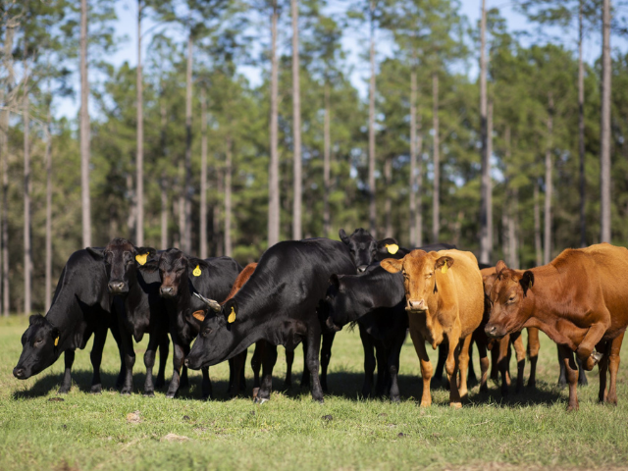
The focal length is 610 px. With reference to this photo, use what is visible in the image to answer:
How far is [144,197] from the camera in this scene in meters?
47.8

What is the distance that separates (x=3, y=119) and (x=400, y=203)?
33.4 metres

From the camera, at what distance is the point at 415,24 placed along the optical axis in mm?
32312

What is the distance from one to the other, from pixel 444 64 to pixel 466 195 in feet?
27.6

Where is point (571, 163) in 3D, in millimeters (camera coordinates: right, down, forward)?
(16233, -4545, 38594)

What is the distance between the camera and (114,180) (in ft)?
148

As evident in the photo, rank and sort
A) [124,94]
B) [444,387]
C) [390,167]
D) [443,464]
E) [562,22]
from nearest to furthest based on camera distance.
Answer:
[443,464] < [444,387] < [562,22] < [124,94] < [390,167]

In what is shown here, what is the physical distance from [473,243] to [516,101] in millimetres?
17751

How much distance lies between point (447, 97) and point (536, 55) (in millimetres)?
6201

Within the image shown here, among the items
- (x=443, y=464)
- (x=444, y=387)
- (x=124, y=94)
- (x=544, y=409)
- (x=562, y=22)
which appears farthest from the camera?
(x=124, y=94)

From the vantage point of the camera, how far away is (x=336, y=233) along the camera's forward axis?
46.5 metres

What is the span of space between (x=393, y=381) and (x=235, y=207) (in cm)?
3939

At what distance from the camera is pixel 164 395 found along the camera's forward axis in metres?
8.69

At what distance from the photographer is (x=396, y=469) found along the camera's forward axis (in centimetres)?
509

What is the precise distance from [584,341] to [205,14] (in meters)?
23.2

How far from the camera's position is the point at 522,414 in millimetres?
7164

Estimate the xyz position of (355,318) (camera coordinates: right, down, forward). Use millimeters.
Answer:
(562, 1118, 8258)

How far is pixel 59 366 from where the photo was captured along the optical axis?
37.3ft

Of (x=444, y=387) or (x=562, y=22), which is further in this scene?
(x=562, y=22)

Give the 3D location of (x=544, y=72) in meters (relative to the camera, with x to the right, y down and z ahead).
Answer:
(13.96, -9.91, 37.16)

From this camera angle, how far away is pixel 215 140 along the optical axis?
41594mm

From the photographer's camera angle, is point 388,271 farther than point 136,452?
Yes

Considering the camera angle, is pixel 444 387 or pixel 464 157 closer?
pixel 444 387
